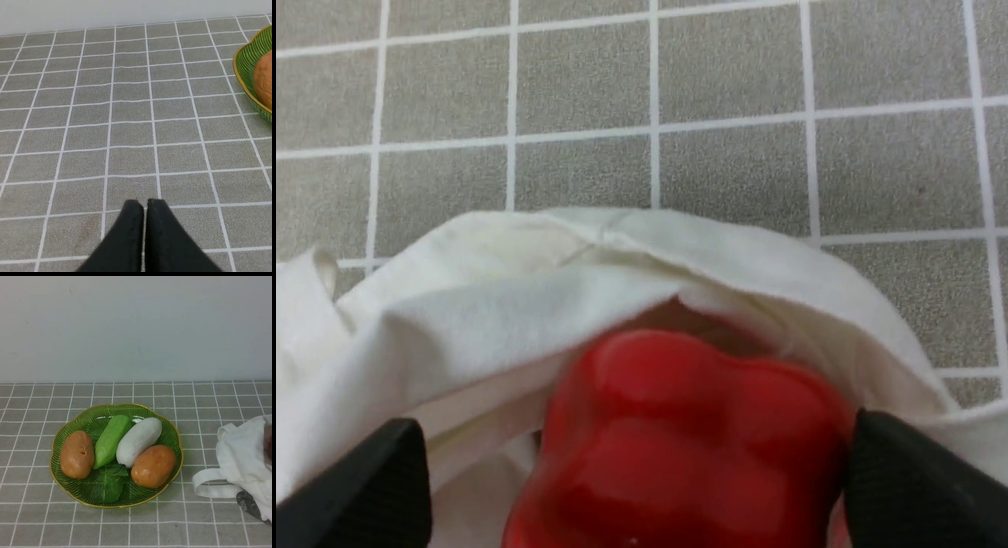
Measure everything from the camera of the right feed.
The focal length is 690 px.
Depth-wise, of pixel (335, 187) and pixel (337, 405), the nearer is pixel (337, 405).
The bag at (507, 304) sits 155 millimeters from the camera.
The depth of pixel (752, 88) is 237 millimeters.
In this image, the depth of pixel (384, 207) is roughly 241 millimeters.
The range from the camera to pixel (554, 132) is 240 millimeters.
